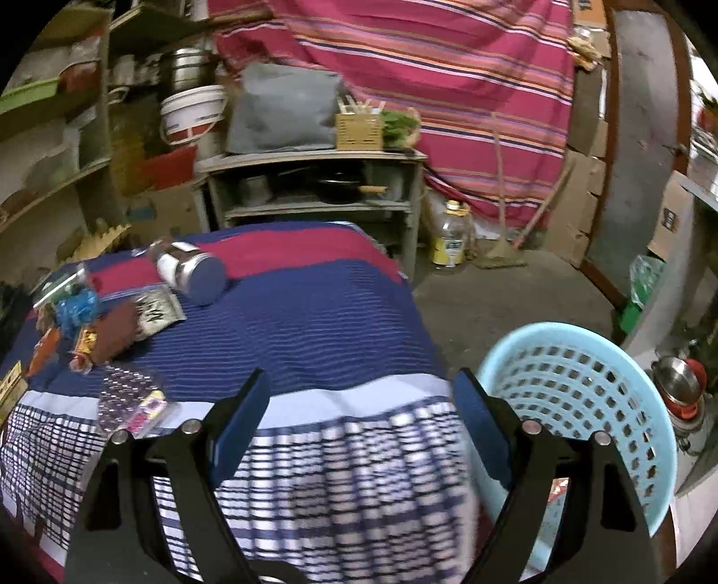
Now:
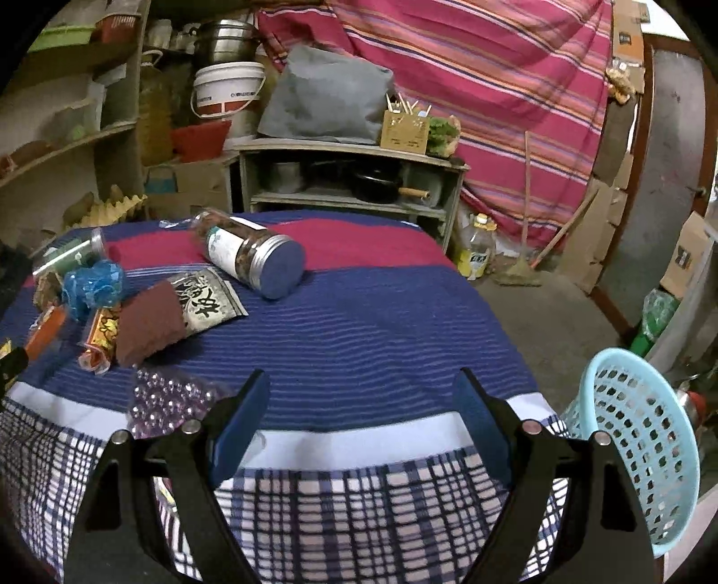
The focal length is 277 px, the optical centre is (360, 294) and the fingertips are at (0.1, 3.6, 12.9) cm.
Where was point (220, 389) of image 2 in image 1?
[157, 374]
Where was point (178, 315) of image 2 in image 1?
[135, 324]
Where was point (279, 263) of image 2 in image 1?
[202, 277]
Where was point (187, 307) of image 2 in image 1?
[142, 318]
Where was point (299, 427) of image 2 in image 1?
[204, 399]
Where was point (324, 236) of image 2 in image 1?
[252, 246]
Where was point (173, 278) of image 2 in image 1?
[135, 297]
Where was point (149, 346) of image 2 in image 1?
[114, 348]
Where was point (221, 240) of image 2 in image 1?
[164, 263]
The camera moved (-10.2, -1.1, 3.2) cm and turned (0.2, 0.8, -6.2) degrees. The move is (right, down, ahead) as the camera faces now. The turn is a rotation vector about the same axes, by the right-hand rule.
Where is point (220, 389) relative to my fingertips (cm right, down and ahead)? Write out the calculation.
Match in image 1: (157, 374)
Lens distortion: too large to triangulate
Depth by eye: about 15.7 cm
Right of the camera: about -9.2 cm
Down from the camera: about 6.2 cm
Offset = (right, down, depth) - fingertips = (-9.2, 6.2, 15.7) - (0.1, 3.6, 12.9) = (-9.3, 2.6, 2.8) cm
Between the fingers? no
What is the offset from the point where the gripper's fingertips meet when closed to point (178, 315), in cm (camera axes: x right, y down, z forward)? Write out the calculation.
Match in image 1: (135, 324)
Lens distortion: too large to triangulate
Depth by eye: about 17.3 cm
Right of the camera: about -13.4 cm
Down from the camera: about 1.5 cm
Offset = (right, down, depth) - fingertips = (-13.4, 1.5, 17.3) - (0.1, 3.6, 12.9) = (-13.5, -2.1, 4.4) cm
Between the fingers? no
